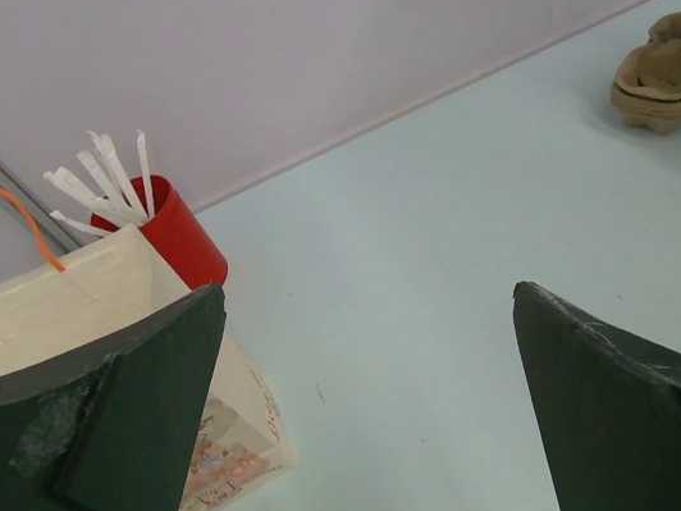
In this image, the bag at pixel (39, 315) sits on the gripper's left.
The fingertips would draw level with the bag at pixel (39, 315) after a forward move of 4.7 in.
